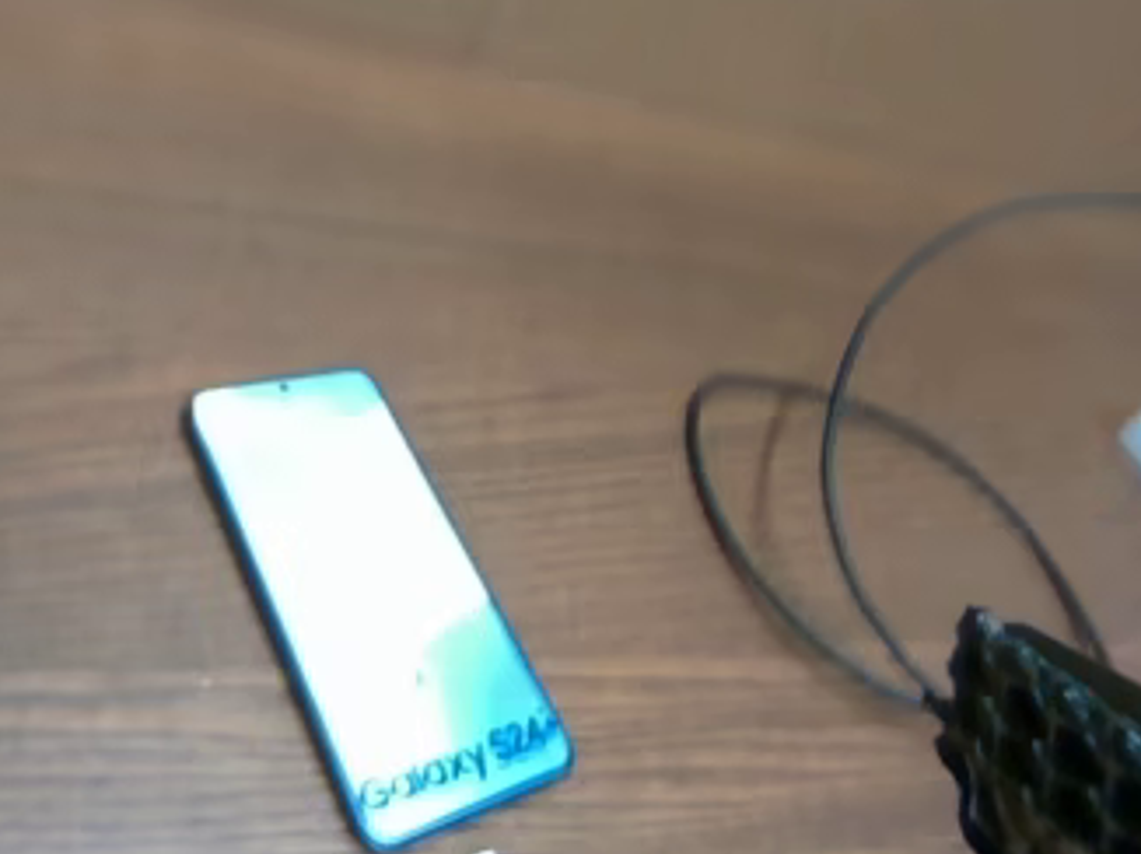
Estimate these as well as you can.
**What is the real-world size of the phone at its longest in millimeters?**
Approximately 156 millimetres.

